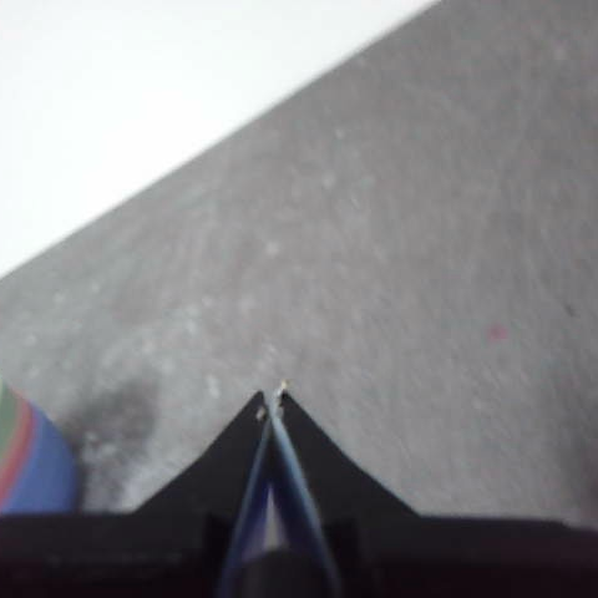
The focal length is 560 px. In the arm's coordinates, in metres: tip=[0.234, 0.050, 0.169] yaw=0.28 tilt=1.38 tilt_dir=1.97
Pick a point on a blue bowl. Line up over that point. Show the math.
Blue bowl: pixel (46, 485)
Going straight down, the gripper lands: below the image
Offset right in the image: about -0.233 m
Offset up in the image: about 0.138 m
Image right, in the arm's axes = (cos(yaw), sin(yaw)) = (cos(0.28), sin(0.28)) = (0.961, 0.276)
Image up, in the arm's axes = (-sin(yaw), cos(yaw)) = (-0.276, 0.961)
Move = offset right * image right + offset up * image up = -0.233 * (0.961, 0.276) + 0.138 * (-0.276, 0.961) = (-0.262, 0.068) m
Target = tip + move = (0.234, 0.050) + (-0.262, 0.068) = (-0.028, 0.118) m
Distance to move = sqrt((-0.262)^2 + 0.068^2) = 0.271 m
Lined up to begin with (within 0.02 m)? 0.271 >= 0.02, so no
